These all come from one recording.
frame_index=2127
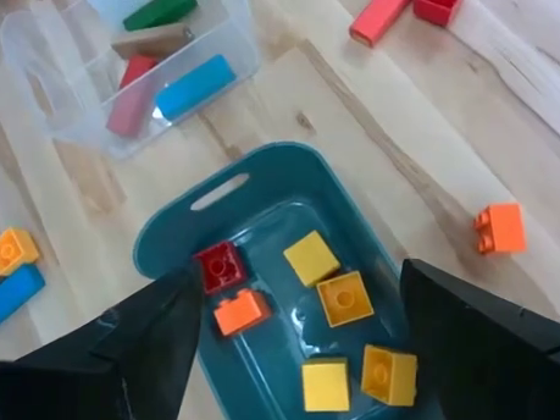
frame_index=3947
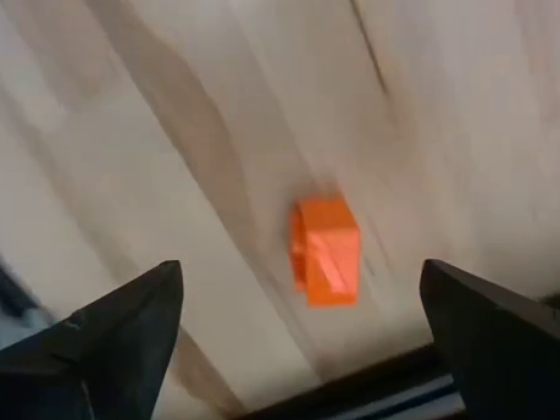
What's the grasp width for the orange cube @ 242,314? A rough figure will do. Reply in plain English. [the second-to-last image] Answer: It measures about 1 inch.
